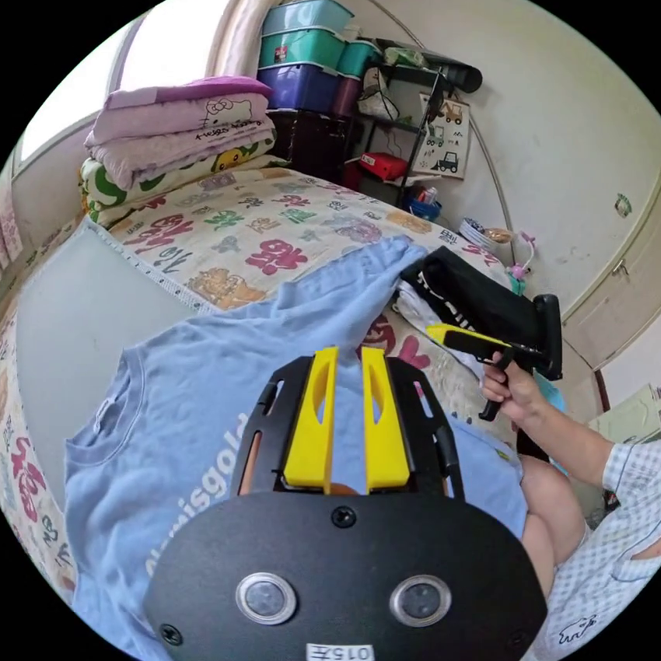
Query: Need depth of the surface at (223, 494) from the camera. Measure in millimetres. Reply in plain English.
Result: In camera coordinates, the surface at (223, 494) has a depth of 205mm.
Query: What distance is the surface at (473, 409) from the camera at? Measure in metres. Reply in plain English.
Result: Relative to the camera, the surface at (473, 409) sits at a depth of 0.361m.
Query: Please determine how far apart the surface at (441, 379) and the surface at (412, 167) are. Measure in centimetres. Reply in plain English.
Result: The distance from the surface at (441, 379) to the surface at (412, 167) is 173.8cm.
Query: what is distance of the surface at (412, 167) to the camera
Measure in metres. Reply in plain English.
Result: Along the camera's viewing axis, the surface at (412, 167) is 1.367m out.
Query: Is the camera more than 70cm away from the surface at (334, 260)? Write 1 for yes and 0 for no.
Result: 0
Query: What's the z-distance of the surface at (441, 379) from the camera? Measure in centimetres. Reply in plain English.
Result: The surface at (441, 379) appears at a camera distance of 39.3cm.
